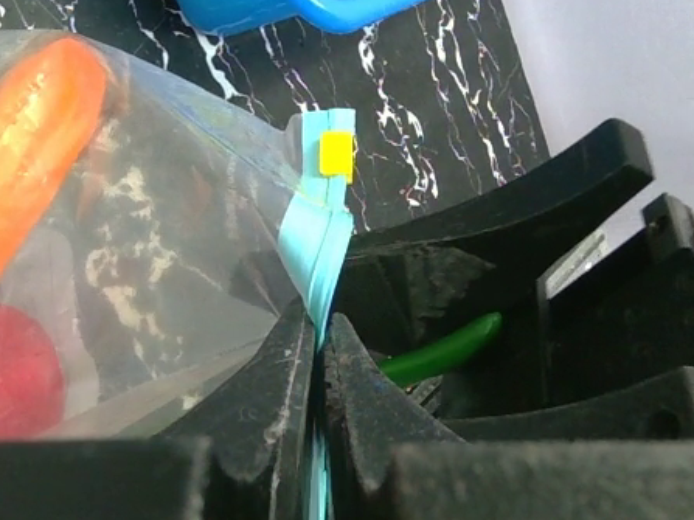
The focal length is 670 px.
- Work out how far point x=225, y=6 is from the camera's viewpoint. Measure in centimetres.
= 37.9
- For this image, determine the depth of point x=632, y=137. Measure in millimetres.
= 172
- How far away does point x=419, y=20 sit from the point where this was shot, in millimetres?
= 598
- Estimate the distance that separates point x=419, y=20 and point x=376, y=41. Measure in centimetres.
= 7.0
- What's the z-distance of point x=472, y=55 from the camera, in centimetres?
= 65.6
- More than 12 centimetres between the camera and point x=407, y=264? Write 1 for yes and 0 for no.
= 1
